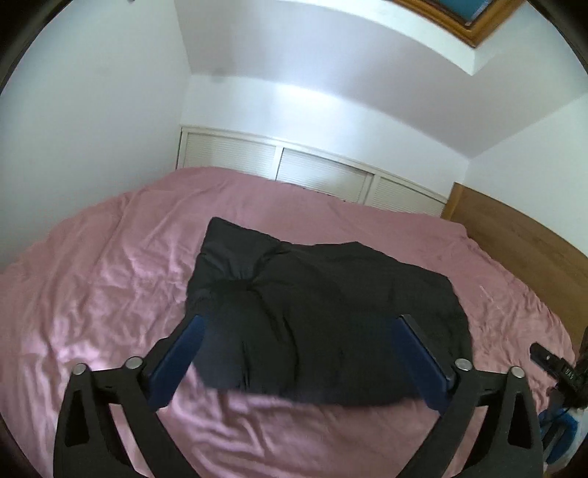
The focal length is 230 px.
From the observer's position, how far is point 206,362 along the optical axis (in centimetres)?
23.6

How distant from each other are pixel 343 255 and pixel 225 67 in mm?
1488

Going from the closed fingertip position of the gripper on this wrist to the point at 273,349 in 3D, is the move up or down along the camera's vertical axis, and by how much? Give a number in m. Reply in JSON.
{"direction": "down", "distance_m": 0.080}

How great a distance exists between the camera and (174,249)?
0.506 metres

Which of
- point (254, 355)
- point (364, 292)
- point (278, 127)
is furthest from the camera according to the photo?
point (278, 127)

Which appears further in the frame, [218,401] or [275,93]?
[275,93]

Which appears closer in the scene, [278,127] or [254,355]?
[254,355]

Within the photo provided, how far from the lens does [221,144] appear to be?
1.438 metres

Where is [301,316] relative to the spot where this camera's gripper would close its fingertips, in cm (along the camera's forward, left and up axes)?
(14.4, -0.5, -4.8)

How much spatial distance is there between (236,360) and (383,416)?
26.9 cm

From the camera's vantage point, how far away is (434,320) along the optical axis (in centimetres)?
33.0

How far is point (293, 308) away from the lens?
0.282 meters

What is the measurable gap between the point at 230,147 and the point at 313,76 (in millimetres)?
762

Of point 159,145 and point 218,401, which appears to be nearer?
point 218,401

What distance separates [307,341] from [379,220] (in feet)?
3.671

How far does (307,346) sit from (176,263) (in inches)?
14.64

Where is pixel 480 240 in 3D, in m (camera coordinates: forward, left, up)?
(1.167, -1.236, 0.064)

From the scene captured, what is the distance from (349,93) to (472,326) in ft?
4.719

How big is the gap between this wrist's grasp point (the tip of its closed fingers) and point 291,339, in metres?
0.145

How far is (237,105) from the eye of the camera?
1285 mm

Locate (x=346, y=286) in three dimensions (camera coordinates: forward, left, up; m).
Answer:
(0.325, -0.071, -0.054)

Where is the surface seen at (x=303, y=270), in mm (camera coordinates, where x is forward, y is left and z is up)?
(344, -8, -30)

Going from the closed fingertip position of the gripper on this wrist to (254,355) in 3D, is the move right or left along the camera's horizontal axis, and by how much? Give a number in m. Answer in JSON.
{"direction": "left", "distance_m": 0.049}

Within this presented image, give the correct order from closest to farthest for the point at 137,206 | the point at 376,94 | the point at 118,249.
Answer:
1. the point at 118,249
2. the point at 137,206
3. the point at 376,94

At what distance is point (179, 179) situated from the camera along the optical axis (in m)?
0.993

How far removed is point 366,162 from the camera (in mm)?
1508

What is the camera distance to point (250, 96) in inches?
49.37
